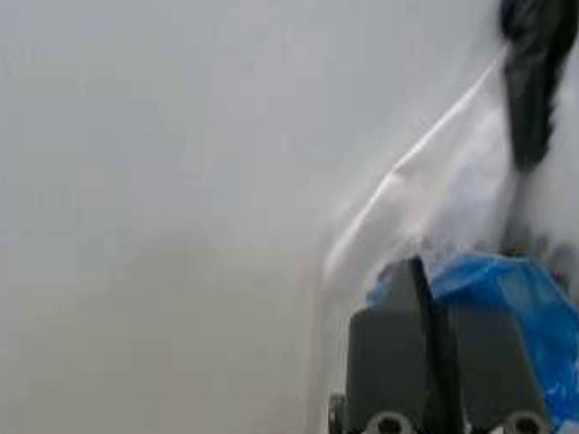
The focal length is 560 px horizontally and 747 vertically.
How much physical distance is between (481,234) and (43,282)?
29.9 centimetres

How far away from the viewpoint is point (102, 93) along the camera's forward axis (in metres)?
0.363

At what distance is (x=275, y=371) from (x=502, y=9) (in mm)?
251

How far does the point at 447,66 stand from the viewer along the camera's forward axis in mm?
364

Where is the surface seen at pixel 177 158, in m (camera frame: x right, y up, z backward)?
(-0.068, 0.027, -0.377)

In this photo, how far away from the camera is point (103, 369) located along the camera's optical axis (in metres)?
0.422

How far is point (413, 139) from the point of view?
0.378 meters

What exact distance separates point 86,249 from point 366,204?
18.8cm

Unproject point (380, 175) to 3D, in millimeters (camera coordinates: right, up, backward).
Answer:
(65, 21, -385)

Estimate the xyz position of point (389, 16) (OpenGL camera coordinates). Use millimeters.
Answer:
(64, 93, -354)

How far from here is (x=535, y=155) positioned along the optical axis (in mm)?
373

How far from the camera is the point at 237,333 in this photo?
418 mm

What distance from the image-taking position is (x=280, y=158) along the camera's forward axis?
379mm

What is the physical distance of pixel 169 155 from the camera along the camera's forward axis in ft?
1.234

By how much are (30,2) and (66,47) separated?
0.077ft

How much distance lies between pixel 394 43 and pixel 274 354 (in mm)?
190

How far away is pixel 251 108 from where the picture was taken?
0.369 m

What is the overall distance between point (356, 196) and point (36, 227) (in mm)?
207
